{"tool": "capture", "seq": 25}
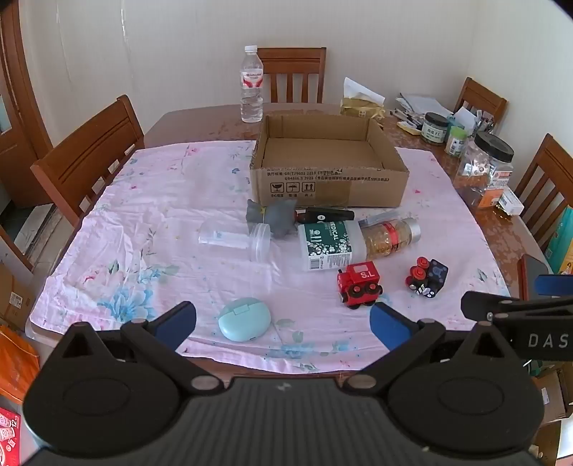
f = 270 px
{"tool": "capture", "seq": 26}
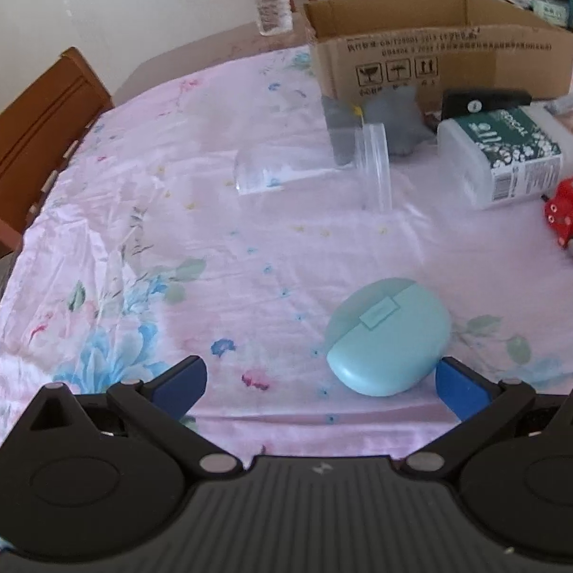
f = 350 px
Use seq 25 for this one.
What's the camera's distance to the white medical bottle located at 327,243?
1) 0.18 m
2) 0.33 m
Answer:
2
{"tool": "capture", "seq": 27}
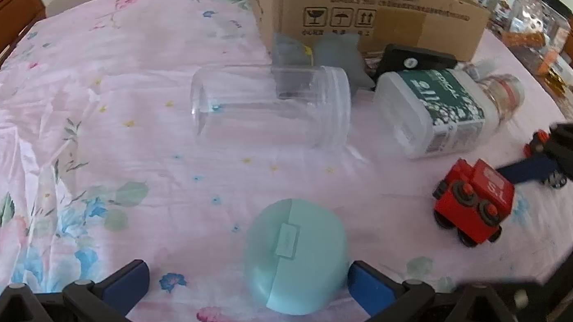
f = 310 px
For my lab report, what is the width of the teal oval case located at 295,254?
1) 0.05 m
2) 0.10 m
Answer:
1
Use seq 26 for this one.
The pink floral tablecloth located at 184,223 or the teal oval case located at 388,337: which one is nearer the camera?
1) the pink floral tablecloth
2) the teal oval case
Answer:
2
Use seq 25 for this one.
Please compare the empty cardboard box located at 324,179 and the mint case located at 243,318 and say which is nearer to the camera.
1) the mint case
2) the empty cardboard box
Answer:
1
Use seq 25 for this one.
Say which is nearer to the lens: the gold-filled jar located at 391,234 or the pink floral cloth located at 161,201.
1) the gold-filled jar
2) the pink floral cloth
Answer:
1
